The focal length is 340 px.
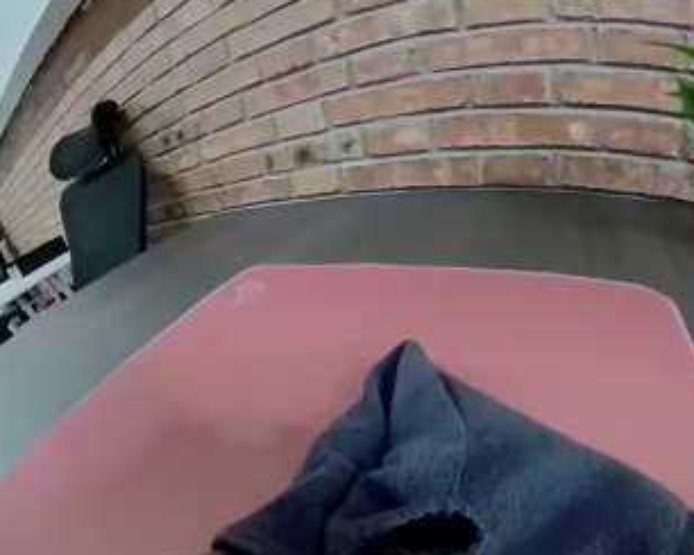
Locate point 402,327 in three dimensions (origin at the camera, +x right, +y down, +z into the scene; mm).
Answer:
(38, 33, 231)

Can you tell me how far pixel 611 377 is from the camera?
0.15 m

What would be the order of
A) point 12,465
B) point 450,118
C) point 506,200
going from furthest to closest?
point 450,118 → point 506,200 → point 12,465

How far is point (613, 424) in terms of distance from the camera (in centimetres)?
12.8

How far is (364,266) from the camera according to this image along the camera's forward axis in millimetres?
337

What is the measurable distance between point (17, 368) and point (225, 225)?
1.472ft

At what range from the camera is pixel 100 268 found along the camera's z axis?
2.884 ft

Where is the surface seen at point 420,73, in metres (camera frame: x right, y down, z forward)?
(0.114, -0.318, 0.516)

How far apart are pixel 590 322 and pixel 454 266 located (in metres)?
0.13

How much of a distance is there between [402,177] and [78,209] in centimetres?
97.7

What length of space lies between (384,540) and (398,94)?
1.970 ft

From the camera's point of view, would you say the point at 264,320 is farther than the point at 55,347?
No

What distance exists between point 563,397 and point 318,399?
131 mm

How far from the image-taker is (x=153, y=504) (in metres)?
0.13

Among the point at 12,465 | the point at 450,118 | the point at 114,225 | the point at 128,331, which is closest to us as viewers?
the point at 12,465

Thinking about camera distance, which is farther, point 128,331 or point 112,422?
point 128,331

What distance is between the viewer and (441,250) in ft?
1.13

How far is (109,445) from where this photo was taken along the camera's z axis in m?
0.17

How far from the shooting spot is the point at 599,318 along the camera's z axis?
20.1 cm

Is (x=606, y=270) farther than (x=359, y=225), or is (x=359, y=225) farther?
(x=359, y=225)

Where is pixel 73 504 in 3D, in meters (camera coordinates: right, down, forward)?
(-0.158, 0.120, 0.131)

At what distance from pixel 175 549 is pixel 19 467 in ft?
0.58

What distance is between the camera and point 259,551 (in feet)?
0.23
